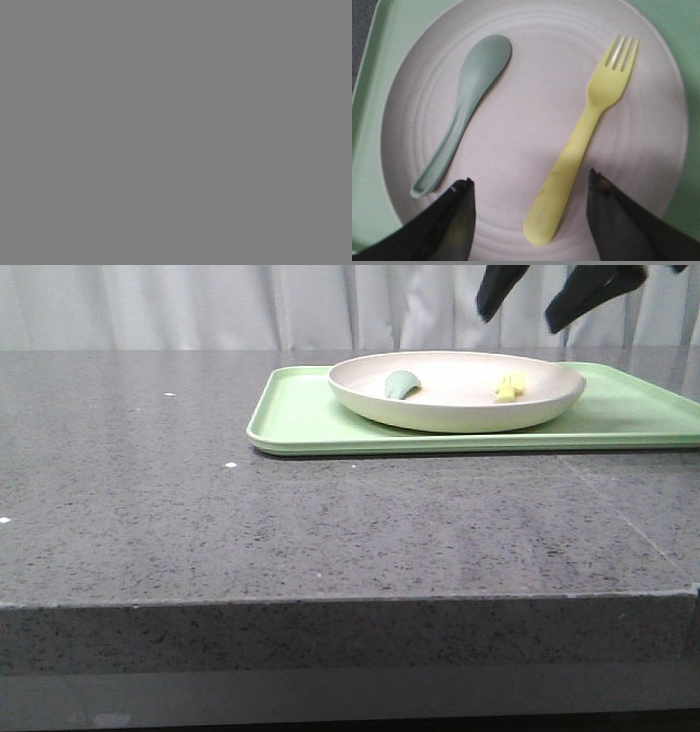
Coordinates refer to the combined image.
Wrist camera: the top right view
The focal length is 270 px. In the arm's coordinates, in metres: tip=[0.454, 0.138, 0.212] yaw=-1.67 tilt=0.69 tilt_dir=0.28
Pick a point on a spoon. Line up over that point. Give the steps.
Spoon: pixel (463, 111)
Going straight down, the gripper lands at: (563, 197)
Error right in the picture ~ -0.077 m
Error up in the picture ~ 0.071 m
Picture right, in the arm's axes = (cos(yaw), sin(yaw)) = (cos(-1.67), sin(-1.67)) = (-0.099, -0.995)
Picture up, in the arm's axes = (-sin(yaw), cos(yaw)) = (0.995, -0.099)
Move = error right * picture right + error up * picture up = -0.077 * (-0.099, -0.995) + 0.071 * (0.995, -0.099) = (0.078, 0.070) m
New position = tip + move = (0.454, 0.138) + (0.078, 0.070) = (0.532, 0.208) m
Length of the move = sqrt(0.078**2 + 0.070**2) = 0.105 m
Already lined up (within 0.02 m)? 0.105 >= 0.02, so no
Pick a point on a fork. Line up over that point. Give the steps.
Fork: pixel (583, 135)
Going straight down, the gripper lands at: (563, 197)
Error right in the picture ~ 0.018 m
Error up in the picture ~ 0.043 m
Picture right, in the arm's axes = (cos(yaw), sin(yaw)) = (cos(-1.67), sin(-1.67)) = (-0.099, -0.995)
Picture up, in the arm's axes = (-sin(yaw), cos(yaw)) = (0.995, -0.099)
Move = error right * picture right + error up * picture up = 0.018 * (-0.099, -0.995) + 0.043 * (0.995, -0.099) = (0.041, -0.022) m
New position = tip + move = (0.454, 0.138) + (0.041, -0.022) = (0.495, 0.116) m
Length of the move = sqrt(0.041**2 + (-0.022)**2) = 0.047 m
Already lined up (within 0.02 m)? 0.047 >= 0.02, so no
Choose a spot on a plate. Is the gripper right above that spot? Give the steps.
Plate: pixel (526, 125)
Going straight down, the gripper lands at: (563, 197)
Error right in the picture ~ -0.027 m
Error up in the picture ~ 0.057 m
Picture right, in the arm's axes = (cos(yaw), sin(yaw)) = (cos(-1.67), sin(-1.67)) = (-0.099, -0.995)
Picture up, in the arm's axes = (-sin(yaw), cos(yaw)) = (0.995, -0.099)
Move = error right * picture right + error up * picture up = -0.027 * (-0.099, -0.995) + 0.057 * (0.995, -0.099) = (0.059, 0.021) m
New position = tip + move = (0.454, 0.138) + (0.059, 0.021) = (0.513, 0.159) m
Length of the move = sqrt(0.059**2 + 0.021**2) = 0.063 m
Lined up (within 0.02 m)? 0.063 >= 0.02, so no
